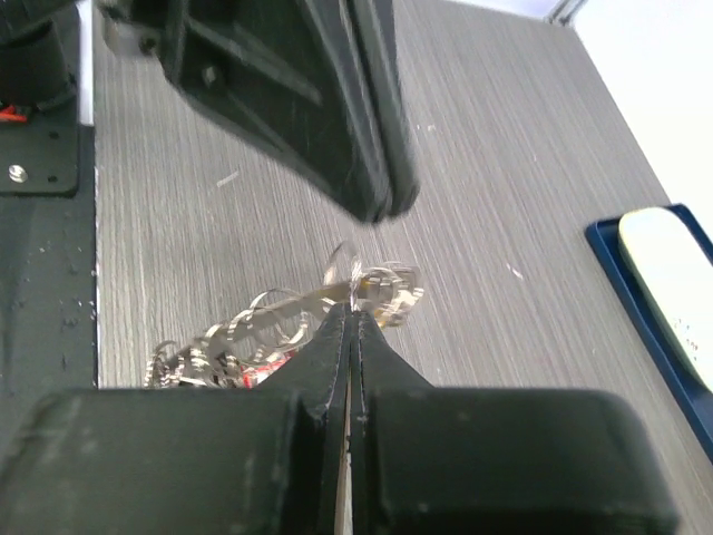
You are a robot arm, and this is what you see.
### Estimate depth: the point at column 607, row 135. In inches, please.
24.1 in, roughly.

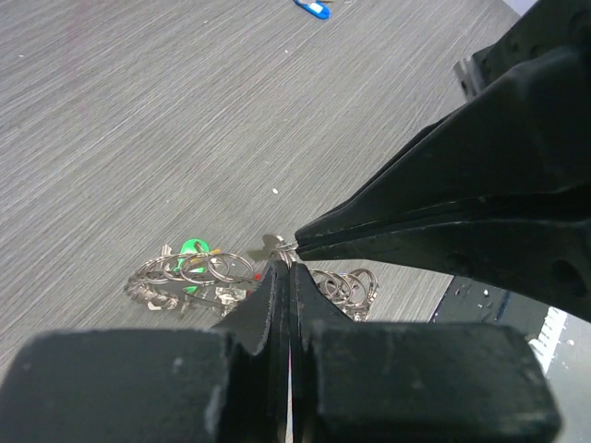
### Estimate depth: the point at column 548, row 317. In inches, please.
14.7 in, roughly.

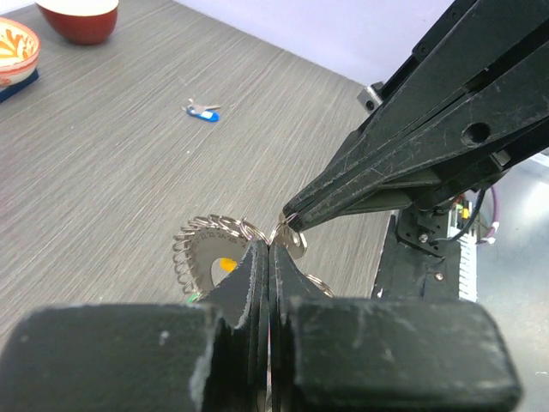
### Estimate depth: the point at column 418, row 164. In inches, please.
5.3 in, roughly.

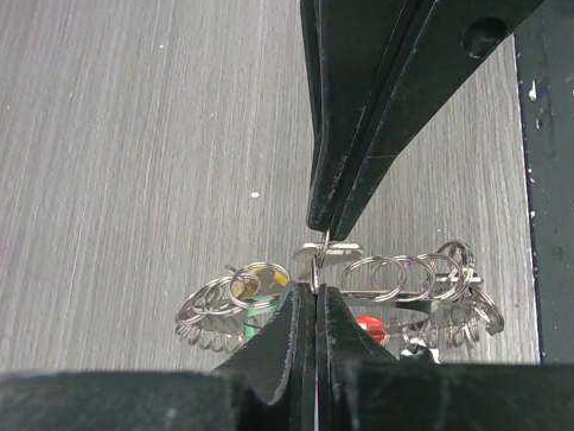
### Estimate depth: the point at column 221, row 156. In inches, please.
14.5 in, roughly.

